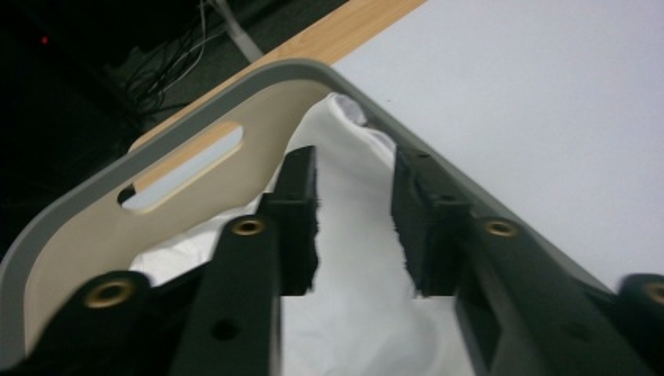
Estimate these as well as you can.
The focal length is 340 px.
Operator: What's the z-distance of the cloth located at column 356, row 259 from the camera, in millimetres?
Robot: 182 millimetres
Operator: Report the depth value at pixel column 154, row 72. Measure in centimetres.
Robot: 165.6 centimetres
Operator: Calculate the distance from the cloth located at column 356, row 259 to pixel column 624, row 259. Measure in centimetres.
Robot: 13.9 centimetres
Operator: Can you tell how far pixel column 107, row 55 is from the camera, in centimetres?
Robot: 169.1 centimetres
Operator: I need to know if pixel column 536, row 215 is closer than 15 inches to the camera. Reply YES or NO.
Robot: YES
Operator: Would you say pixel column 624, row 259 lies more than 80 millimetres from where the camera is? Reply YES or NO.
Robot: YES
